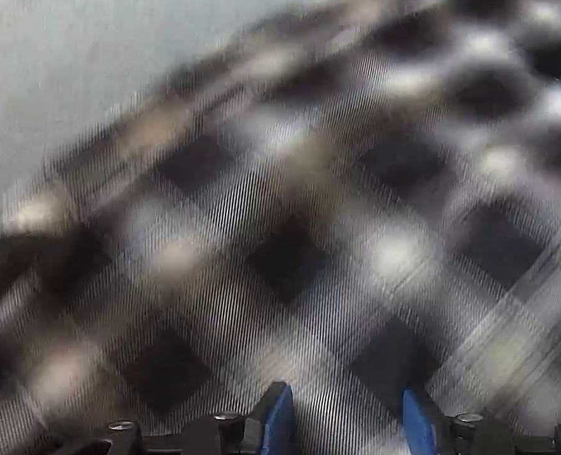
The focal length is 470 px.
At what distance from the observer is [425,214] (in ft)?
0.552

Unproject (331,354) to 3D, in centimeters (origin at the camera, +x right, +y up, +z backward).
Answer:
(1.6, -4.1, -14.7)

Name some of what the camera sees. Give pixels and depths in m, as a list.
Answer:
- grey bed cover (62, 29): 0.254 m

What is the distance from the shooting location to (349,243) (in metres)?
0.165

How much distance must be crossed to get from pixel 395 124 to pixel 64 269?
14.2 centimetres

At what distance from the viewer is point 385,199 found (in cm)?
17.3

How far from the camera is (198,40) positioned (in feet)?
0.763

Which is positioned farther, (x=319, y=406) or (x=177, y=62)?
(x=177, y=62)

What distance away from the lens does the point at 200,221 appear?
0.173m

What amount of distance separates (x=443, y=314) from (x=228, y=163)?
0.324ft

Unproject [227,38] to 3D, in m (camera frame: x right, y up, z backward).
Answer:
(-0.030, 0.098, -0.230)

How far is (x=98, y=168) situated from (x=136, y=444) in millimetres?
133

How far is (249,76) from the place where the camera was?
0.669 feet

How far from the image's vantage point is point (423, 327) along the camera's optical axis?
14.7 cm

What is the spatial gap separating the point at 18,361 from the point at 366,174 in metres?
0.153

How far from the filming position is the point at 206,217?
17.4 centimetres

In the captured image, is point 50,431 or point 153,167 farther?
point 153,167

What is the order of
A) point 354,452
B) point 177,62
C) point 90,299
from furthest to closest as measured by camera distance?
point 177,62 > point 90,299 > point 354,452
